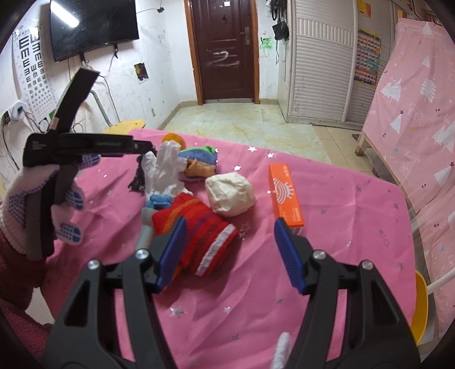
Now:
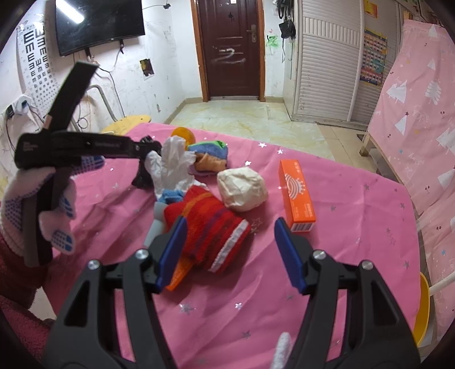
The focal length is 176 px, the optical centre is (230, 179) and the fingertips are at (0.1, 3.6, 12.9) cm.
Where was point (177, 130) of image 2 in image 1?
[168, 136]
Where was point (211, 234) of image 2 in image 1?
[196, 238]
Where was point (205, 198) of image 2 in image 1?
[192, 204]
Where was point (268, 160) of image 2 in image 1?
[258, 164]
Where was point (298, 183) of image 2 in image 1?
[286, 187]
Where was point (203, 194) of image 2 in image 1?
[190, 201]
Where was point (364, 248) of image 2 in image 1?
[356, 251]
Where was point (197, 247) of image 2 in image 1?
[184, 251]
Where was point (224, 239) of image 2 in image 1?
[209, 243]
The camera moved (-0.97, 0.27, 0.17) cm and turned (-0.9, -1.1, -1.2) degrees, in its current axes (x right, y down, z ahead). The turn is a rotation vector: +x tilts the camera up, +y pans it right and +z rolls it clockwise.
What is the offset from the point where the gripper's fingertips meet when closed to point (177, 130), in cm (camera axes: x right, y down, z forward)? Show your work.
In image 1: (168, 136)
Lens distortion: small
Corrected for the turn = (168, 136) rotated by (0.9, 1.1, 1.2) degrees = (172, 132)
Shift in x = 172 − 177 = -5 px, too small to triangulate
Depth ≈ 25.2 cm
Right of the camera ≈ -8.1 cm
Down from the camera ≈ -7.5 cm
From the fingertips = (right, down, depth) − fingertips = (-8.1, -7.5, 25.2) − (0.1, 3.6, 12.9) = (-8.2, -11.1, 12.3) cm
If I closed now, would that point be between the fingertips? no
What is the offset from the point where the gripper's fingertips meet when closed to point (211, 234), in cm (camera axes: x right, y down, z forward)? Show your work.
In image 1: (196, 238)
Lens distortion: too large to triangulate
Depth ≈ 13.5 cm
Right of the camera ≈ -1.5 cm
Down from the camera ≈ 4.4 cm
From the fingertips = (right, down, depth) − fingertips = (-1.5, 4.4, 13.5) − (0.1, 3.6, 12.9) = (-1.6, 0.8, 0.6) cm
If I closed now, would that point be between the fingertips? yes
